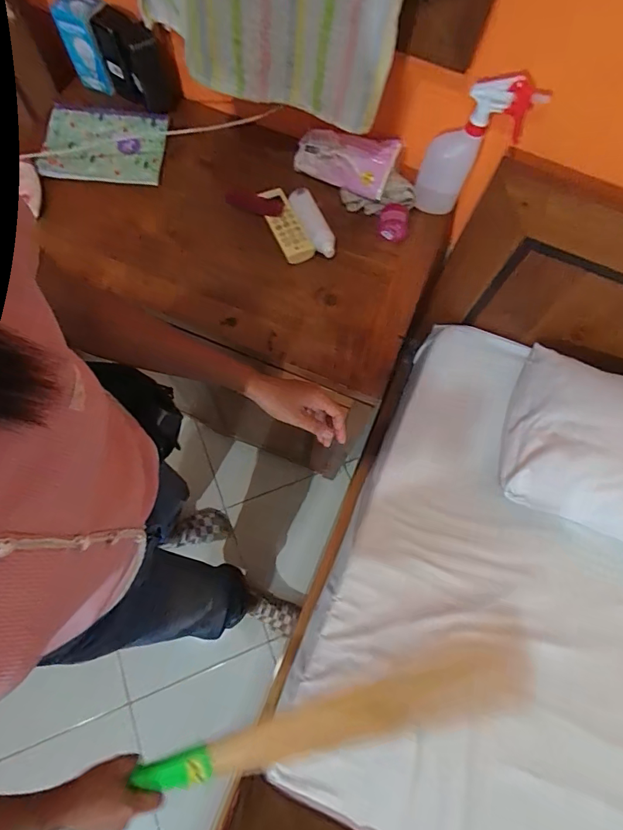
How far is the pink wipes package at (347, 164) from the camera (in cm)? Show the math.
Opposite edges: (299, 140), (391, 173)
Real size across the line of sight ≈ 17.3 cm
Apparent size = √((391 − 299)² + (173 − 140)²) = 98 px
Focal length ≈ 440 px
Depth = focal length × real size / apparent size = 440 × 17.3 / 98 = 77.7 cm
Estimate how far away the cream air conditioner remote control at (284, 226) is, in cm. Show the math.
Opposite edges: (265, 190), (305, 262)
Real size across the line of sight ≈ 14.2 cm
Apparent size = √((305 − 265)² + (262 − 190)²) = 82 px
Depth = focal length × real size / apparent size = 440 × 14.2 / 82 = 76.2 cm
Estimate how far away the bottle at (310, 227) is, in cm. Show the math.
Opposite edges: (294, 190), (333, 257)
Real size across the line of sight ≈ 13.4 cm
Apparent size = √((333 − 294)² + (257 − 190)²) = 78 px
Depth = focal length × real size / apparent size = 440 × 13.4 / 78 = 75.6 cm
